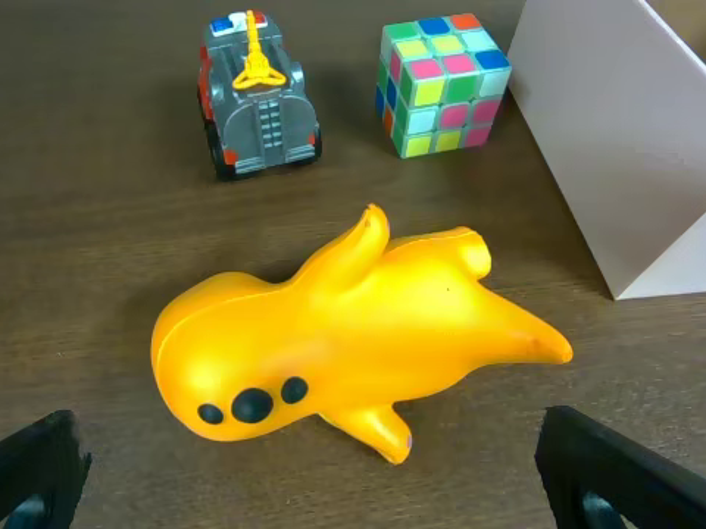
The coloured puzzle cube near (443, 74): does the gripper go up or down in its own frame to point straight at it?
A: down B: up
B: up
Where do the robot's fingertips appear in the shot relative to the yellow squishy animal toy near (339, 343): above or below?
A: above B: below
B: below
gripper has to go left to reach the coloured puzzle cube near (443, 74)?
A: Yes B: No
B: No
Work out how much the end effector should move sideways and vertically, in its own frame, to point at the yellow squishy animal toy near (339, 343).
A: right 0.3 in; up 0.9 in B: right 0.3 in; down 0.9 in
B: right 0.3 in; down 0.9 in
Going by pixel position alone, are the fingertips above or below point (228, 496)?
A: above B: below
A: above
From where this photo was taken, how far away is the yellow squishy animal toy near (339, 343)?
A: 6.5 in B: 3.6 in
A: 6.5 in
